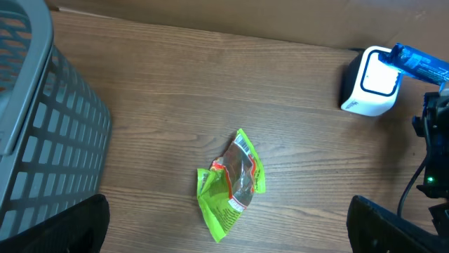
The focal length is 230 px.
Quick check: fingertips to the green packet, along the approach axis, how far? Answer in a sentence.
Answer: The approach-axis offset between the TCP and the green packet is 0.250m.
How far across, left or right, is the green packet from the jaws? Answer in a sentence.
Answer: Measured left/right from the fingertips, the green packet sits 0.007m right.
Give me the range from the camera to the grey basket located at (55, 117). Answer in a sentence.
Answer: The z-distance from the camera to the grey basket is 0.274m.
